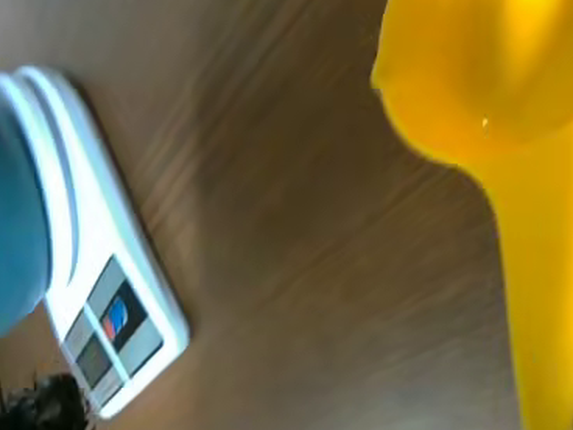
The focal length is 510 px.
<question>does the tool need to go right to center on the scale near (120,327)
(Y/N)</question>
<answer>N</answer>
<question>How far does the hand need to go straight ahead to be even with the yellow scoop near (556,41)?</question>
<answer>4.8 cm</answer>
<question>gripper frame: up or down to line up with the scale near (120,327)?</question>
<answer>Down</answer>
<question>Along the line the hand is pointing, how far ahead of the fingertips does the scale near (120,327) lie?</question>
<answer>16.5 cm</answer>
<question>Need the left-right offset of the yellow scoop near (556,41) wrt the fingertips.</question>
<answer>Right: 5.1 cm</answer>
